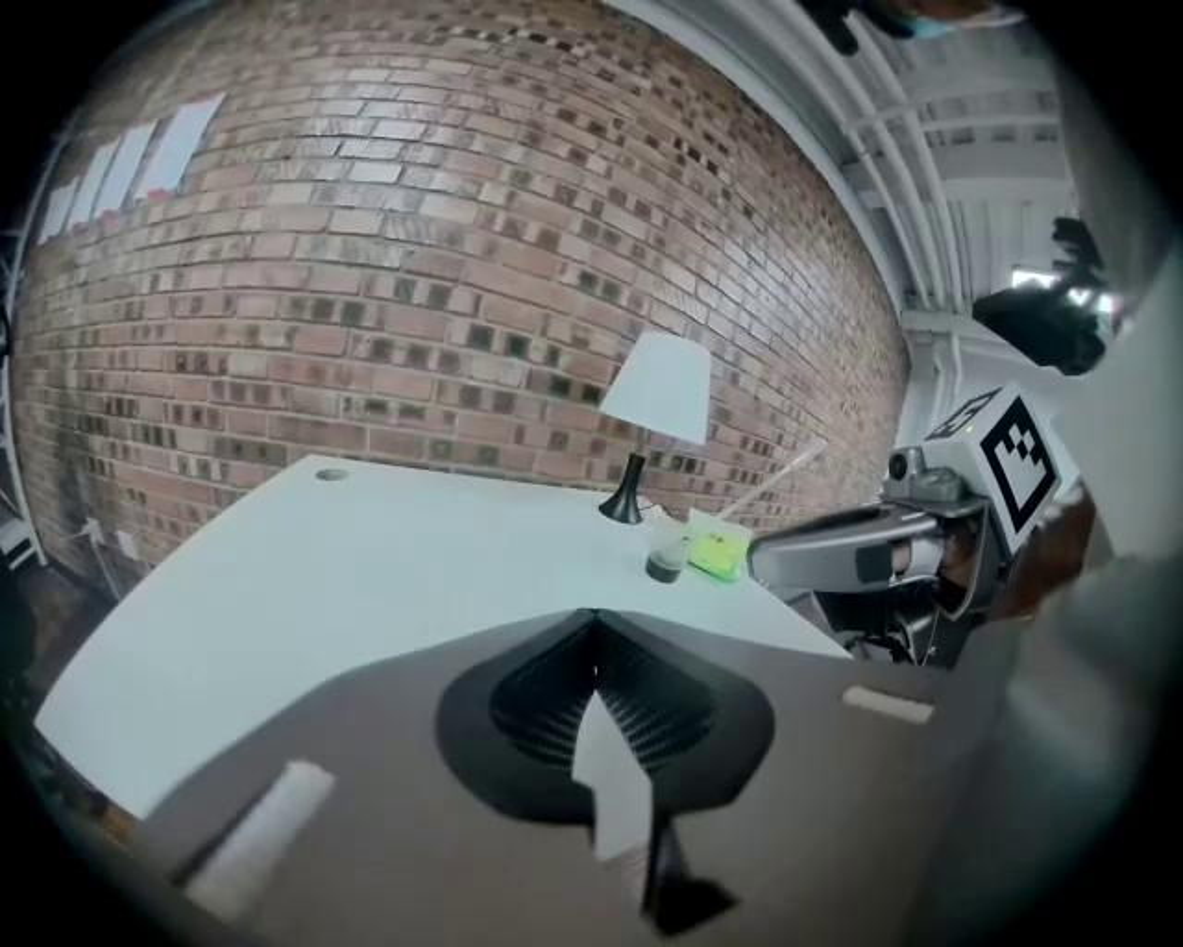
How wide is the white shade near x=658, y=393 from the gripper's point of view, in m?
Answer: The width of the white shade near x=658, y=393 is 0.161 metres.
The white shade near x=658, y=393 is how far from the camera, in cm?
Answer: Looking through the camera, the white shade near x=658, y=393 is about 44.5 centimetres away.
